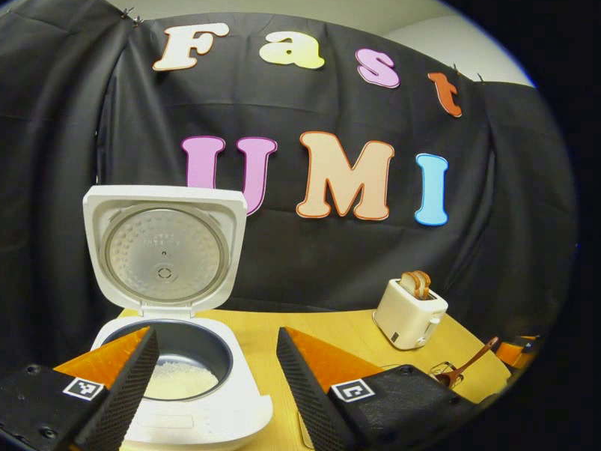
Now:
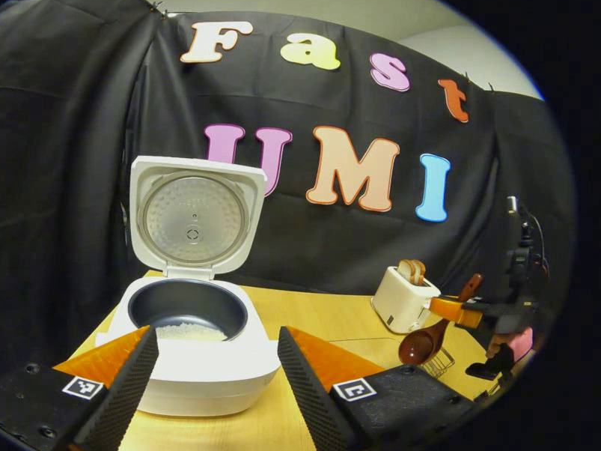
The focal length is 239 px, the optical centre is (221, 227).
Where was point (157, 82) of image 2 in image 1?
[129, 94]
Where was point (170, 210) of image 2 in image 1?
[135, 248]
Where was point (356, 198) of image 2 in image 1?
[351, 208]
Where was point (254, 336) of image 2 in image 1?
[242, 388]
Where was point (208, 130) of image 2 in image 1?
[186, 144]
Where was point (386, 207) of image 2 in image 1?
[383, 214]
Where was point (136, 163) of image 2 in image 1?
[88, 197]
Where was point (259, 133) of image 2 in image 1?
[241, 144]
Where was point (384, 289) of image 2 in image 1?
[386, 304]
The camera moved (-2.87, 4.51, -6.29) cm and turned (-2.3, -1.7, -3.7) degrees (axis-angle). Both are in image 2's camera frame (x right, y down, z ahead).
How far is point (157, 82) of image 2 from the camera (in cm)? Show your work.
Same point in image 1: (129, 94)
Lens distortion: too large to triangulate
Depth: about 70.0 cm
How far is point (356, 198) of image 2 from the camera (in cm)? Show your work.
Same point in image 1: (351, 208)
Lens distortion: too large to triangulate
Depth: about 70.6 cm
